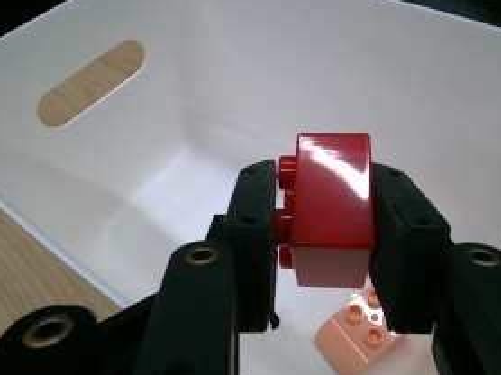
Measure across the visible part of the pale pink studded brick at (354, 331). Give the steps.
True size ≈ 3.4 cm
Opposite edges: (338, 312), (378, 360)
Size in the image = √((378 - 338)² + (360 - 312)²) = 62 px
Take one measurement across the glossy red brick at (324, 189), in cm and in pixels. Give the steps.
True size ≈ 4.2 cm
Opposite edges: (324, 134), (324, 287)
Size in the image = 287 - 134 = 153 px
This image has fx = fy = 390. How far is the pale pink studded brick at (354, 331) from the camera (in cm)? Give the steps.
Depth = focal length · true size / size in the image = 390 · 3.4 / 62 = 21.4 cm
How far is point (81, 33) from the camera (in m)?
0.232
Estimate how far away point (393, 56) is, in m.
0.214
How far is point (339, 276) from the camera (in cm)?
10.3
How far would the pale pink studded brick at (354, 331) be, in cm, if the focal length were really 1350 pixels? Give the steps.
Depth = focal length · true size / size in the image = 1350 · 3.4 / 62 = 74.0 cm
